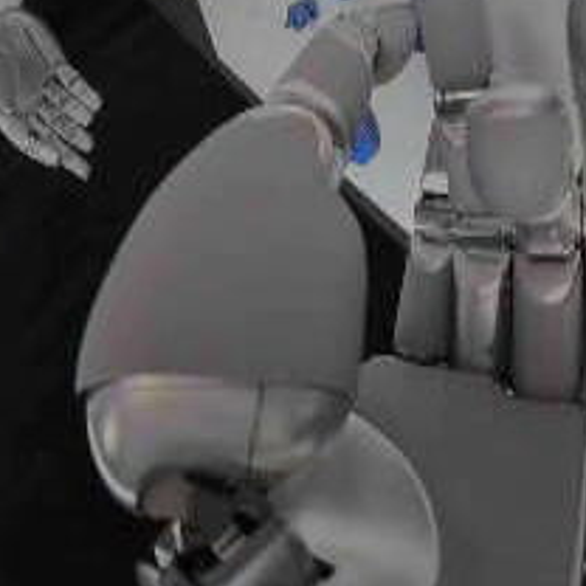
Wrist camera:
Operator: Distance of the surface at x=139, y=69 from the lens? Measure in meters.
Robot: ~1.013 m
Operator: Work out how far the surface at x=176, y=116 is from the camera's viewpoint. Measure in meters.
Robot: ~0.922 m
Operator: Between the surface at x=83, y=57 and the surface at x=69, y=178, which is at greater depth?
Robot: The surface at x=83, y=57
